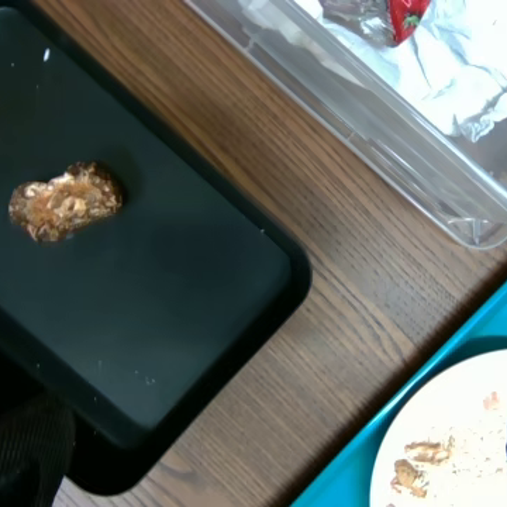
- Tell me whether the small brown food scrap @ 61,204 needs to go down or up in the image to reach the plate @ 452,417.
1: down 2: up
- 1
- The plate @ 452,417 is the target. Which way does the black tray @ 117,317 have to move in the image to reach it, right or left?
1: right 2: left
- 1
- To put the small brown food scrap at the black tray @ 117,317, which way in the frame must it move? Pick up or down.
1: up 2: down
- 2
- Horizontal position check: is the small brown food scrap right or left of the plate @ 452,417 in the image?
1: left 2: right
- 1
- Check this for me: is the small brown food scrap narrower than 1.4 cm?
1: Yes 2: No
- 2
